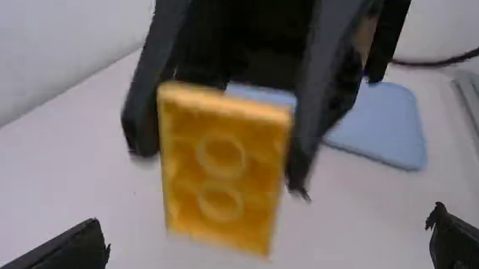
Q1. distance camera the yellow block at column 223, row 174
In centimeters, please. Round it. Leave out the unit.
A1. 8

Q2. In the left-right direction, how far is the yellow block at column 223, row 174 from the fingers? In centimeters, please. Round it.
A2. left: 1

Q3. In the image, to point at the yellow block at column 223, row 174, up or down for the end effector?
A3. up

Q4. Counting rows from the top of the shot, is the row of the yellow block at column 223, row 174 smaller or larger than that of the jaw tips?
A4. smaller

